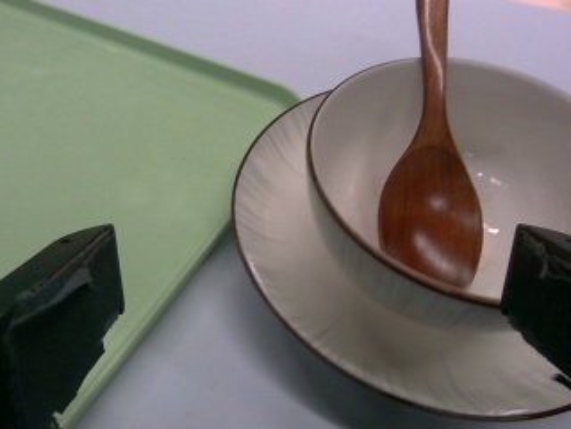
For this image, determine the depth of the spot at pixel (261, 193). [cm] About 19.3 centimeters
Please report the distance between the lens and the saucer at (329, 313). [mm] About 166 millimeters
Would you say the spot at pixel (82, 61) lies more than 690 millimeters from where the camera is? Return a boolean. False
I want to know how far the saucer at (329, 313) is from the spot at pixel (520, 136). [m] About 0.112 meters
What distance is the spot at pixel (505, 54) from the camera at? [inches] About 12.2 inches
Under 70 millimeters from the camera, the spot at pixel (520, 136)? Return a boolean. False
